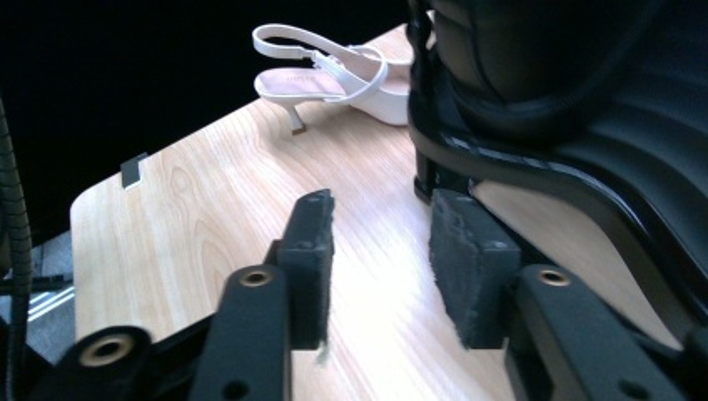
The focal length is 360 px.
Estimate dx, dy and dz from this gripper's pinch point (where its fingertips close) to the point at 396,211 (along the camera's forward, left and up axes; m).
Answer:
(0.203, -0.029, -0.003)

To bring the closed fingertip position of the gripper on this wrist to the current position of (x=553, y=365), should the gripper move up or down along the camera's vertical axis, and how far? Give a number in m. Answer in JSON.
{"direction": "down", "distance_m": 0.018}

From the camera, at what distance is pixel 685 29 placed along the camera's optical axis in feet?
0.567

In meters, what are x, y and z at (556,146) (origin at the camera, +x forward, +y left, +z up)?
(0.183, -0.103, 0.027)

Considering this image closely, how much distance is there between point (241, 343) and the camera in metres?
0.054

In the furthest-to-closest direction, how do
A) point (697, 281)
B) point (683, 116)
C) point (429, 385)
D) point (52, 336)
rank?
point (52, 336), point (429, 385), point (683, 116), point (697, 281)

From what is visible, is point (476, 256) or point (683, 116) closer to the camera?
point (476, 256)

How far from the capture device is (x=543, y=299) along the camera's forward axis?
2.44 inches

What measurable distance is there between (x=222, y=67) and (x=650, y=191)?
34.74 inches

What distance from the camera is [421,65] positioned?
22.5cm

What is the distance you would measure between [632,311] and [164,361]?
272mm

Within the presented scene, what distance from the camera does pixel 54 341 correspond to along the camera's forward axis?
3.593 ft

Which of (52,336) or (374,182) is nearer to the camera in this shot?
(374,182)

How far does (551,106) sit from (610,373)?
14.8 cm

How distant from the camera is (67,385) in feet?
0.165

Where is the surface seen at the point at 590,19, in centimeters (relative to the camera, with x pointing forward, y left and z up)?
(13.9, -9.2, 7.0)

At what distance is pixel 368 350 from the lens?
9.79 inches

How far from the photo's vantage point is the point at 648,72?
17.7 cm

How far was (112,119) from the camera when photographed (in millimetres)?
858

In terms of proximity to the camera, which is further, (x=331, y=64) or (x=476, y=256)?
(x=331, y=64)

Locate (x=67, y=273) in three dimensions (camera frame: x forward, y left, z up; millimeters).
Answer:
(1163, 922, -236)

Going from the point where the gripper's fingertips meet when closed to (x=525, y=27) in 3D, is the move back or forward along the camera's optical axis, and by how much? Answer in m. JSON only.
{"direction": "forward", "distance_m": 0.021}

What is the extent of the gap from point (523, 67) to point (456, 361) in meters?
0.180

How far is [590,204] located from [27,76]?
102.7cm

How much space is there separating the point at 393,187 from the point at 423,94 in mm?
114

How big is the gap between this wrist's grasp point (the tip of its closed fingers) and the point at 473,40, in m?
0.085

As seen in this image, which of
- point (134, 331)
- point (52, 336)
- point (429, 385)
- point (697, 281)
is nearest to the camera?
point (134, 331)
